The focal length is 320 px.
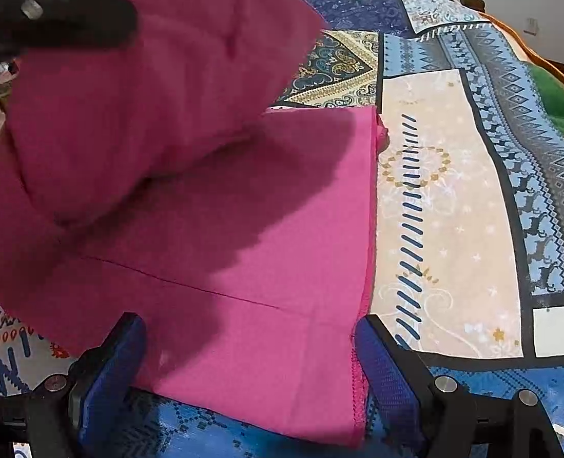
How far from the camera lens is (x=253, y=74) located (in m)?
0.126

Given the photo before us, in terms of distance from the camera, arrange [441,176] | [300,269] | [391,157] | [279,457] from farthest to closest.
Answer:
[391,157], [441,176], [300,269], [279,457]

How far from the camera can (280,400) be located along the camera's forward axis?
9.5cm

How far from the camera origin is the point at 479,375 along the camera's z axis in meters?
0.109

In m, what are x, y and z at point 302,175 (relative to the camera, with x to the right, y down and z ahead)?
(0.012, -0.032, 0.186)

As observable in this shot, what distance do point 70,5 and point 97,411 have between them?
0.366 ft

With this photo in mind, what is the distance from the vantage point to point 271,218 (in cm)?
16.1

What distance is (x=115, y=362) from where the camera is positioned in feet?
0.254

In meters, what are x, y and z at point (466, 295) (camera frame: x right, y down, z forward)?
(0.097, 0.033, 0.142)

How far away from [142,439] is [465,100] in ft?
1.116

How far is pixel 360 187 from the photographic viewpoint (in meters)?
0.181

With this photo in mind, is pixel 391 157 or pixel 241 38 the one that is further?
pixel 391 157

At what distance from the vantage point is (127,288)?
0.119m

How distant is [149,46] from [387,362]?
4.96 inches

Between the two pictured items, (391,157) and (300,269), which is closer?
(300,269)

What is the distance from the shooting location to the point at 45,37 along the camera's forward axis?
57mm

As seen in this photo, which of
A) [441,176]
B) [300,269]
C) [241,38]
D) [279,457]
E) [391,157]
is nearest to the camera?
[279,457]

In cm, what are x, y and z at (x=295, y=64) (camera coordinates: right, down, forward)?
(0.8, -7.9, 13.8)

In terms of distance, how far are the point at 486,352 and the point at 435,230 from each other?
0.080 metres

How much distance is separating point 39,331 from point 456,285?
196 millimetres

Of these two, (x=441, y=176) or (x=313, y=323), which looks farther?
(x=441, y=176)

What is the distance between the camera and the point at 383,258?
0.175m

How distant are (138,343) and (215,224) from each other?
0.073m
